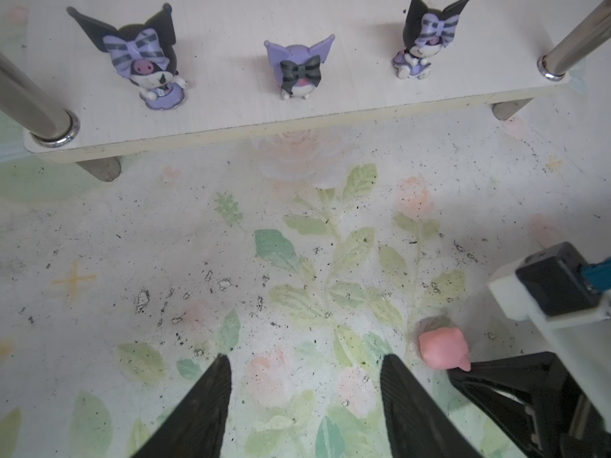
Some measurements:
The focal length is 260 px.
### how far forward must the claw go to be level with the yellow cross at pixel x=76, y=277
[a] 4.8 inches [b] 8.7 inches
a

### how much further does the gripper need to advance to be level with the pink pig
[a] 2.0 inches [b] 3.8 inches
b

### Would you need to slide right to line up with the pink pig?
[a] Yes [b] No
a

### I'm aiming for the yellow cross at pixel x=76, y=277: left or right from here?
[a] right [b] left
b

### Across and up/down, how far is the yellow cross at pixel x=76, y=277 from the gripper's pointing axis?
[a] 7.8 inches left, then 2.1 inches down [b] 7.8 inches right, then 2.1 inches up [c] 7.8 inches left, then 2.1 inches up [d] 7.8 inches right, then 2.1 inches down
a

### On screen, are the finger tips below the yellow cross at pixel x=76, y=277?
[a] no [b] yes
b

